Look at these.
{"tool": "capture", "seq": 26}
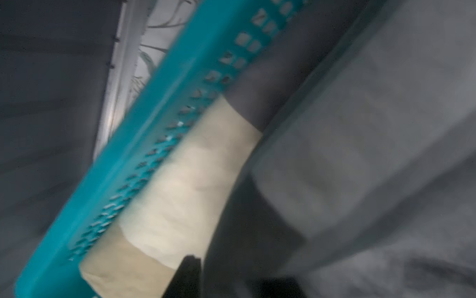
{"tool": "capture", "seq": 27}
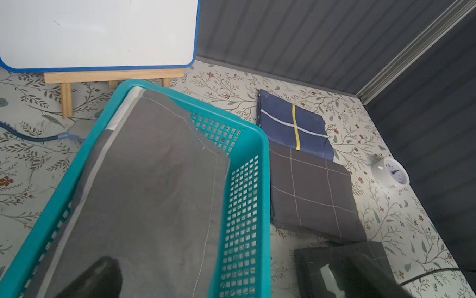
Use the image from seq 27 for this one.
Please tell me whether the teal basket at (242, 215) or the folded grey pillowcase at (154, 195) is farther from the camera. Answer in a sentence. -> The teal basket is deeper.
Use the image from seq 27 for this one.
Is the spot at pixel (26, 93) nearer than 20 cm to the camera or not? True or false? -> False
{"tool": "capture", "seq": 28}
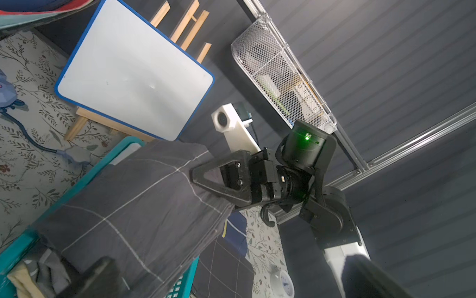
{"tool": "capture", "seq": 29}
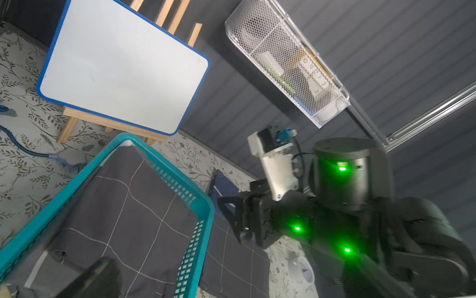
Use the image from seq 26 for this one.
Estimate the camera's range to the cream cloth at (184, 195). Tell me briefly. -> Close to 15.1 cm.
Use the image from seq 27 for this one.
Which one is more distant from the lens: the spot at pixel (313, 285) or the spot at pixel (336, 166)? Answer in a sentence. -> The spot at pixel (336, 166) lies farther out.
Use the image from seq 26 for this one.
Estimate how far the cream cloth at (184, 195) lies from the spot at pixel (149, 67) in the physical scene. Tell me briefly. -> Looks like 12.7 cm.
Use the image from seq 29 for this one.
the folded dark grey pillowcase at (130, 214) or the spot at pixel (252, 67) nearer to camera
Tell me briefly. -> Closer: the folded dark grey pillowcase at (130, 214)
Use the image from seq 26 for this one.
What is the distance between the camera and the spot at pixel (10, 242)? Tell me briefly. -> Estimated at 26.7 cm.
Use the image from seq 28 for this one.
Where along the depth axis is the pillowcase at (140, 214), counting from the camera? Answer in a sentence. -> That's 23.9 cm.
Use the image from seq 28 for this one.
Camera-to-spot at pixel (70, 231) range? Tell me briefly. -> Maybe 23.1 cm.
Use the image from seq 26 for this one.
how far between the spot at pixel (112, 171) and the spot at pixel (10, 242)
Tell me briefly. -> About 26.6 cm.
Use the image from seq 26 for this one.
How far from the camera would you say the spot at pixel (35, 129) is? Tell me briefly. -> Maybe 22.8 cm.
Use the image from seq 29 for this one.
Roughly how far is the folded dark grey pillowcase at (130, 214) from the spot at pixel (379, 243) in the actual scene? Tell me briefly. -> Somewhere around 36.1 cm.
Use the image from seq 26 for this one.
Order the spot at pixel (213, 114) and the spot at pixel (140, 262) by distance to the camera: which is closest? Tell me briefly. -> Looks like the spot at pixel (213, 114).
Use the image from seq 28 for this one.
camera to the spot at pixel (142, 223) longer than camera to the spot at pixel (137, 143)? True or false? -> False
